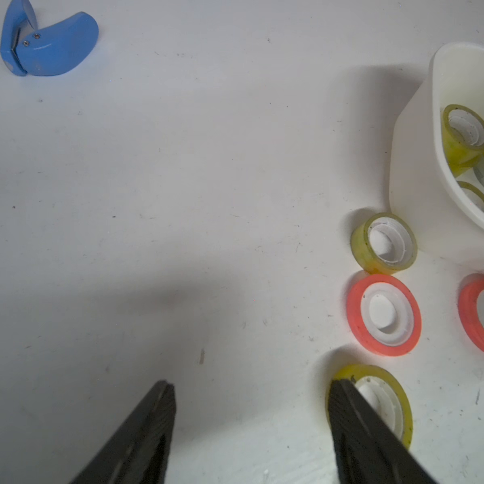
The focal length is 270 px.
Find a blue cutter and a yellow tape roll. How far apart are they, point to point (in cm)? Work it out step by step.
Blue cutter: at (44, 52), depth ≈ 19.2 cm
Yellow tape roll: at (384, 245), depth ≈ 20.9 cm
Difference across the image ≈ 28.0 cm
Depth difference = 20.9 - 19.2 = 1.7 cm
Distance = √(difference across the image² + depth difference²) = √(28.0² + 1.7²) = 28.1 cm
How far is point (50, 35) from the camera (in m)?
0.194
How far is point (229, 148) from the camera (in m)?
0.218
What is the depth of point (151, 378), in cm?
15.3
